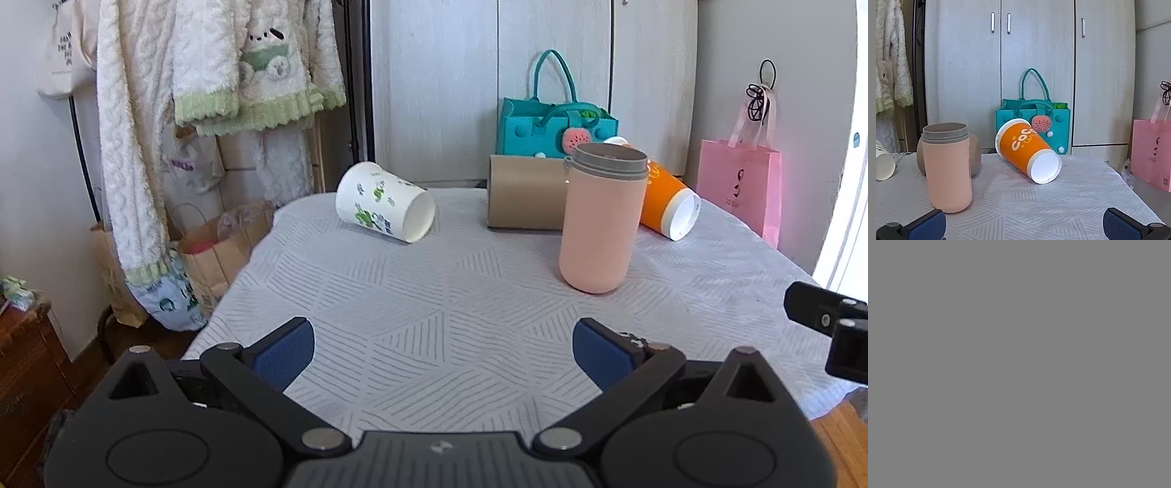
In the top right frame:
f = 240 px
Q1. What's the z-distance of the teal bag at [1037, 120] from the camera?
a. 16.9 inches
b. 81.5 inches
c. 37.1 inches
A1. c

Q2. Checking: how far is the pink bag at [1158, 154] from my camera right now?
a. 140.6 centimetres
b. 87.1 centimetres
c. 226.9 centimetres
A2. b

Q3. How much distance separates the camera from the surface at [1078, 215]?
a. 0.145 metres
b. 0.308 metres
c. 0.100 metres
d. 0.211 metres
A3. b

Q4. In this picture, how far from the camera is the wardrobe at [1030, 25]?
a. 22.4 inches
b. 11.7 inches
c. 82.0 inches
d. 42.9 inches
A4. d

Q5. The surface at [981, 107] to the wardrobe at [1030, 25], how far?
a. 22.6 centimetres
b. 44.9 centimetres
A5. b

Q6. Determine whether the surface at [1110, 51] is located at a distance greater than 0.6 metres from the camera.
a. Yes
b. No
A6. a

